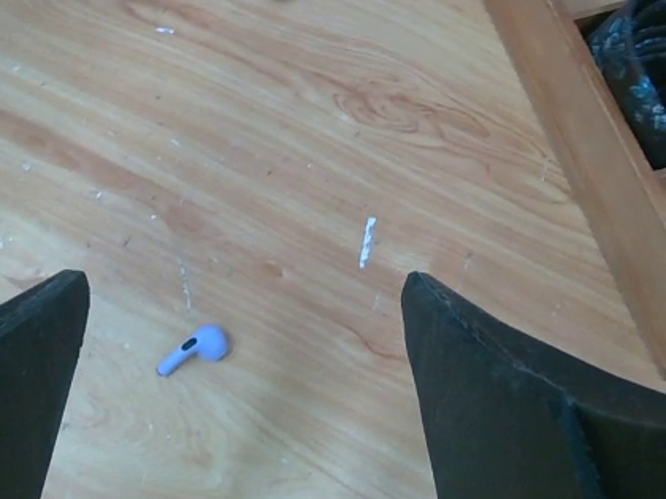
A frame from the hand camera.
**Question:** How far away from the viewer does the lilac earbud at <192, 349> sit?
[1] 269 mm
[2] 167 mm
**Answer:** 1

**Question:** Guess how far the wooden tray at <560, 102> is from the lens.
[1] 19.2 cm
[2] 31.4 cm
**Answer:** 2

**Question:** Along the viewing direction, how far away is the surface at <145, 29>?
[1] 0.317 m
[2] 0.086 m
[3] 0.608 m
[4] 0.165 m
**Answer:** 1

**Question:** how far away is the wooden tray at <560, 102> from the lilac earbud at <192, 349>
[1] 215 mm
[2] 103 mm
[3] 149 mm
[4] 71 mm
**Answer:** 1

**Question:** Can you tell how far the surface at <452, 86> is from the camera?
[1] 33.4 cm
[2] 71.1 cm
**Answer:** 1

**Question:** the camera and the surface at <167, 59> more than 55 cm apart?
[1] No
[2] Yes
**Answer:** 1

